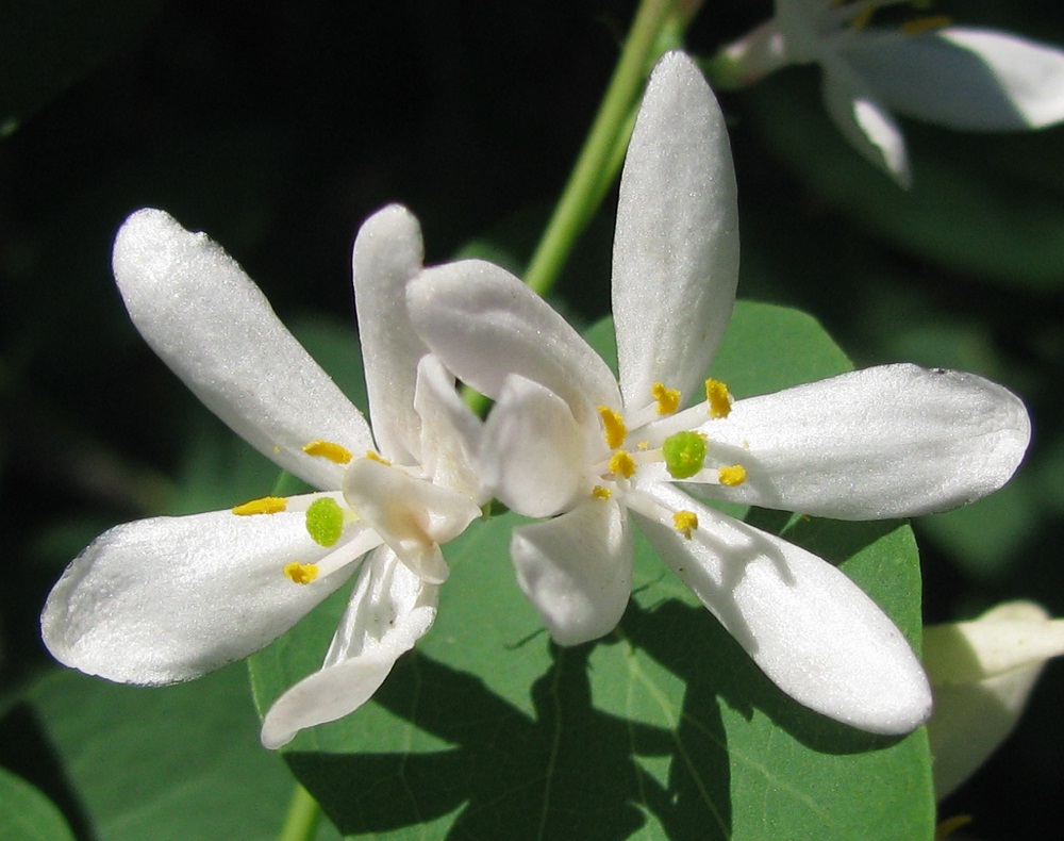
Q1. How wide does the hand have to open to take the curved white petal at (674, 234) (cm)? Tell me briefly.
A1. The width across the curved white petal at (674, 234) works out to 0.4 centimeters.

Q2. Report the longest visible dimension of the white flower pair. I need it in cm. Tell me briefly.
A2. Tip to tip, the white flower pair measures about 3.3 centimeters.

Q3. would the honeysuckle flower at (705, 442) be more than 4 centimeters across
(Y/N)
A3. N

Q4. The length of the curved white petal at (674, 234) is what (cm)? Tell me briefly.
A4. The real-world length of the curved white petal at (674, 234) comes to approximately 1.2 centimeters.

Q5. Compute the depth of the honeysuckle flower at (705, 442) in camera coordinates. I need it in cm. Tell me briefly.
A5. The honeysuckle flower at (705, 442) sits 6.5 centimeters from the camera.

